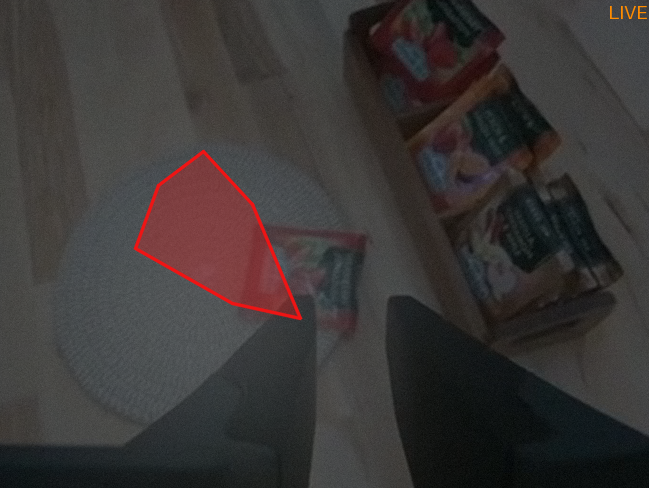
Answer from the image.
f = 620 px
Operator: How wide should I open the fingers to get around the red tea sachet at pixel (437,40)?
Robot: 0.066 metres
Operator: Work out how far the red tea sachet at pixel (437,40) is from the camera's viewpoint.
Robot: 0.408 metres
